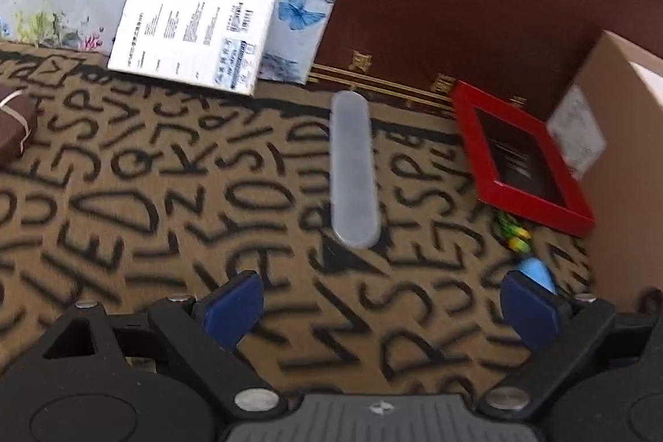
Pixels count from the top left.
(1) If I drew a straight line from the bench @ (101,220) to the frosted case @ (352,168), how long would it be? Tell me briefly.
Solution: Approximately 16.0 centimeters.
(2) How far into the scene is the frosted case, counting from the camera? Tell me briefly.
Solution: 27.7 centimeters, roughly.
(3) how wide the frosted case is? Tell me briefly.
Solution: roughly 3.1 centimeters
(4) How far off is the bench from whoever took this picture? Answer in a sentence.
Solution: It's 19.9 centimeters away.
